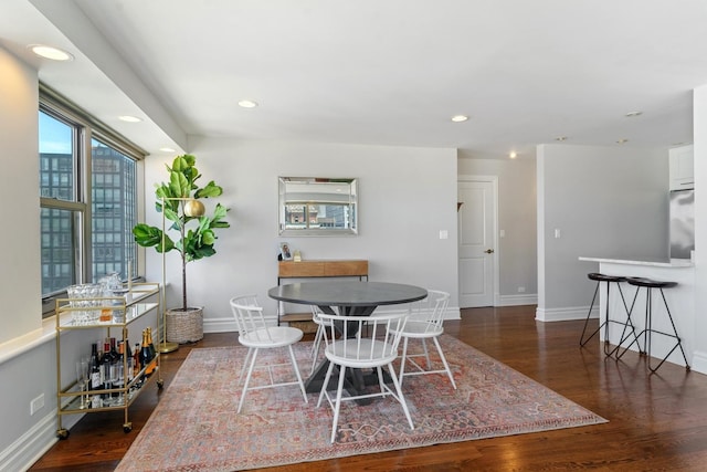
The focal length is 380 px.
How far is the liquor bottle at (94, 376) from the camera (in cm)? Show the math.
Edge pixels: (94, 343), (95, 408)
Real span ≈ 40.0 cm
Span in pixels = √((95 - 94)² + (408 - 343)²) = 65 px
Distance from the camera = focal length × real span / span in pixels = 380 × 40.0 / 65 = 233.8 cm
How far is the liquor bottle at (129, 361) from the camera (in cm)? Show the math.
Edge pixels: (128, 339), (131, 380)
Real span ≈ 26.5 cm
Span in pixels = √((131 - 128)² + (380 - 339)²) = 41 px
Distance from the camera = focal length × real span / span in pixels = 380 × 26.5 / 41 = 245.6 cm
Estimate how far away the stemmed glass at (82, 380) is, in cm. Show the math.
Edge pixels: (83, 358), (84, 408)
Real span ≈ 32.5 cm
Span in pixels = √((84 - 83)² + (408 - 358)²) = 50 px
Distance from the camera = focal length × real span / span in pixels = 380 × 32.5 / 50 = 247.0 cm
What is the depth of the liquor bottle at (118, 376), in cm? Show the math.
Edge pixels: (117, 341), (116, 402)
Real span ≈ 38.0 cm
Span in pixels = √((117 - 116)² + (402 - 341)²) = 61 px
Distance from the camera = focal length × real span / span in pixels = 380 × 38.0 / 61 = 236.7 cm
